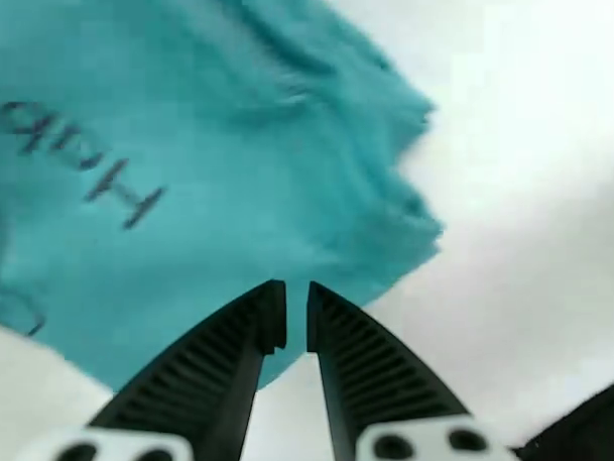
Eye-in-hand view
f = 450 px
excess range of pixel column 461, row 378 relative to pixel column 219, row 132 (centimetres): 5.9
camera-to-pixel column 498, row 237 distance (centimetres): 18.3
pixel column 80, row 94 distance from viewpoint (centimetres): 15.4
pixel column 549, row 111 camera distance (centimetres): 15.9
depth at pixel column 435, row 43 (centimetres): 14.7
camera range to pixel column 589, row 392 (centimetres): 22.4
